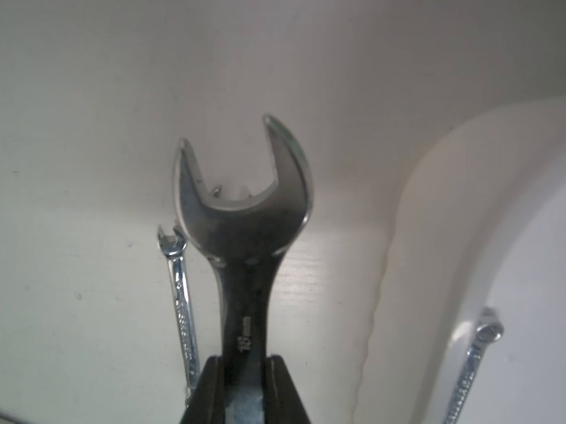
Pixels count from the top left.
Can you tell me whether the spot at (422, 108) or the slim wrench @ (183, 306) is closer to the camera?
It's the spot at (422, 108).
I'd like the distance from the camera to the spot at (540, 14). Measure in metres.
The camera is 0.109m from the spot at (540, 14).
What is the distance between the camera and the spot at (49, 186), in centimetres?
12.0cm, roughly.
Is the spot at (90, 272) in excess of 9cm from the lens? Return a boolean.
True
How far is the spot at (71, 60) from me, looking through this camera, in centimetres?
Its depth is about 10.5cm.
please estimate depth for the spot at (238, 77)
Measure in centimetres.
It's 11.0cm away.
